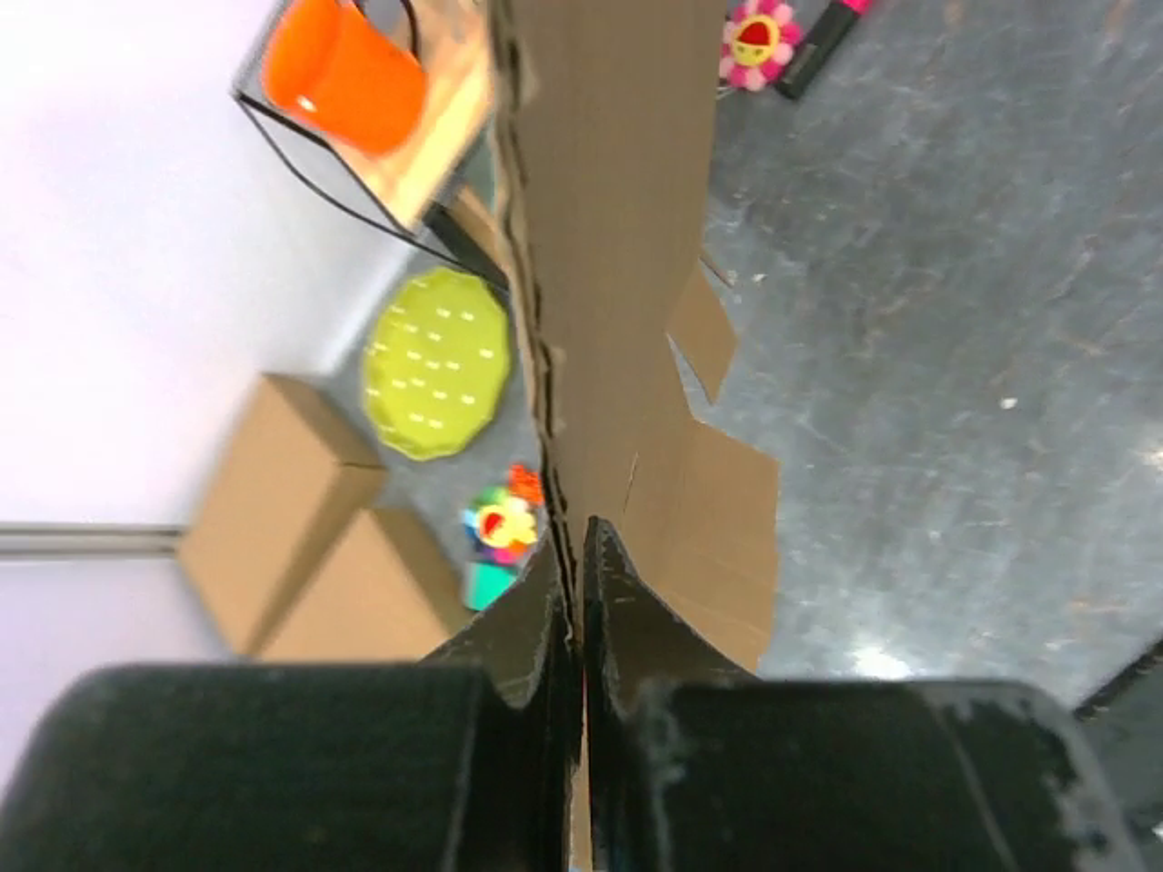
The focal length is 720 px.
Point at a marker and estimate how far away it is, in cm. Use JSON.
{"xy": [805, 62], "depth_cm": 55.0}
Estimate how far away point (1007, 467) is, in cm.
45.8
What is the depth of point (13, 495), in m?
0.714
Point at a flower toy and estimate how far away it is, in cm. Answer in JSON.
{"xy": [760, 35], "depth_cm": 56.8}
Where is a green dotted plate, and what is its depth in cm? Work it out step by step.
Location: (438, 364)
Edges: (405, 454), (465, 275)
Size in the image = √((465 - 405)² + (454 - 275)²) = 189 px
True size ≈ 19.0 cm
Distance = focal length × true size / size in the image = 720 × 19.0 / 189 = 72.4 cm
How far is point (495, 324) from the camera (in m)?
0.693
